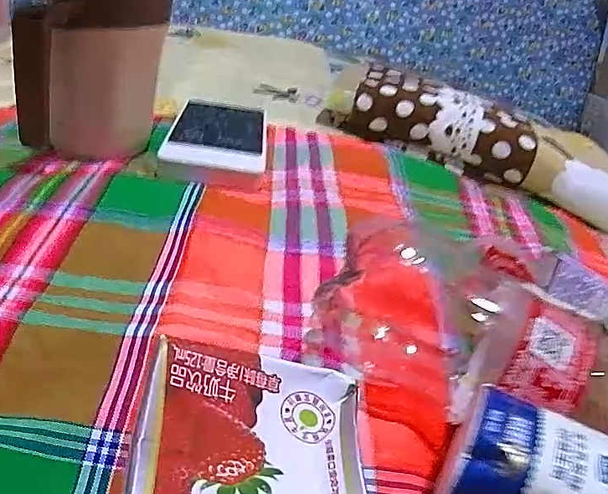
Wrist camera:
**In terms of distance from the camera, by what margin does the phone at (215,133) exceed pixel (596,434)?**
~23.6 cm

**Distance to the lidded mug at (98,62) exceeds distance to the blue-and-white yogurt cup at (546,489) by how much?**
~17.5 cm

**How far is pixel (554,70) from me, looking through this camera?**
~136.6 cm

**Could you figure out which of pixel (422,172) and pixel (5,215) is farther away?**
Pixel (422,172)

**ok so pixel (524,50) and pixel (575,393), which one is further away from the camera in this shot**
Pixel (524,50)

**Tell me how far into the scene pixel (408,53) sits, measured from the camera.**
~135.5 cm

